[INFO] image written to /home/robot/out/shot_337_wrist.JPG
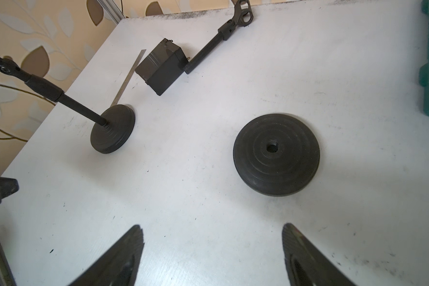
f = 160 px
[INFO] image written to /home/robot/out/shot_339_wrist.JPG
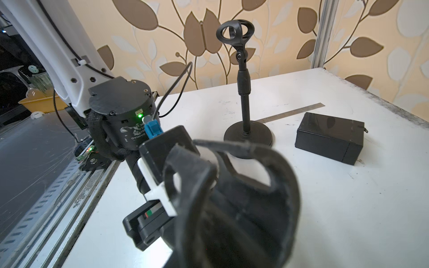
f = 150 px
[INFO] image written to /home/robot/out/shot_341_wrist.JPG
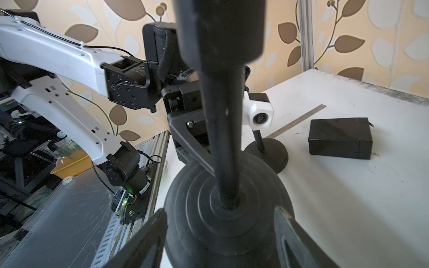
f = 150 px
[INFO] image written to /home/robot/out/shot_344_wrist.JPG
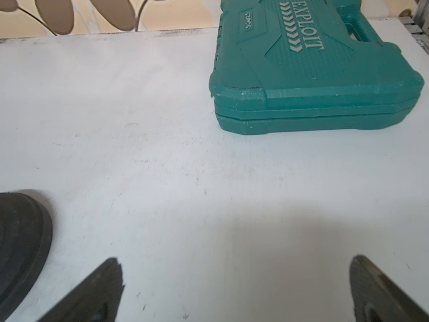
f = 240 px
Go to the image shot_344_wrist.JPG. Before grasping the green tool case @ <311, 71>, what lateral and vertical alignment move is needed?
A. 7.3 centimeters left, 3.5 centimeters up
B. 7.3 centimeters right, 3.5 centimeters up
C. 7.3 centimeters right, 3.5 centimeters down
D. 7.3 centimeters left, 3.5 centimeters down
B. 7.3 centimeters right, 3.5 centimeters up
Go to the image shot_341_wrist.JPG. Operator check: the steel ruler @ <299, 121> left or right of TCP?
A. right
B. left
A. right
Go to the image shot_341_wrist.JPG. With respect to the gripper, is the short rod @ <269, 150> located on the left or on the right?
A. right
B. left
A. right
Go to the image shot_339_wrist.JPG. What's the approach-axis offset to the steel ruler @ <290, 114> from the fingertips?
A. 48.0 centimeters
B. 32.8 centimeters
B. 32.8 centimeters
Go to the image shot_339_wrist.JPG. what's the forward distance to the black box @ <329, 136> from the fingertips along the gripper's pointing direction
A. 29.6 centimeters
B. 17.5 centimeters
B. 17.5 centimeters
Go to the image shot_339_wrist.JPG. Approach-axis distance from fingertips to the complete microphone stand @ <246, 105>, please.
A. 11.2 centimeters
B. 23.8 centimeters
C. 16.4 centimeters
B. 23.8 centimeters
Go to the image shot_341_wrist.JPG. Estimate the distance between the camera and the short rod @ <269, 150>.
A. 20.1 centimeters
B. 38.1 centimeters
B. 38.1 centimeters
